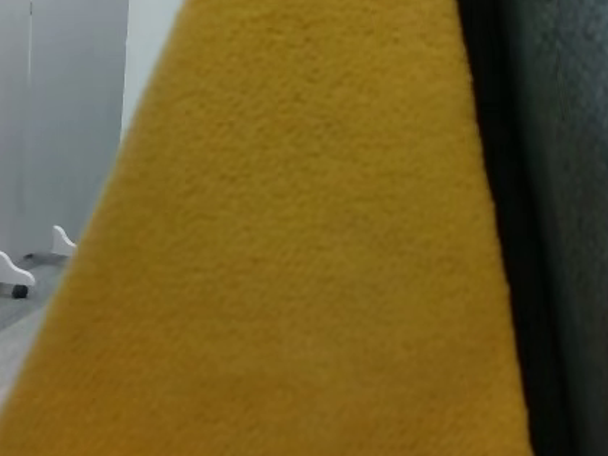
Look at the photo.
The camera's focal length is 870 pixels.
Let me know whether the surface at (x=106, y=83) is farther from the camera than 5 m. no
How far is the surface at (x=83, y=217) away from the surface at (x=35, y=175)? Give it in m. Digits only. 0.31
Farther one, the surface at (x=5, y=107) or the surface at (x=83, y=217)? surface at (x=83, y=217)
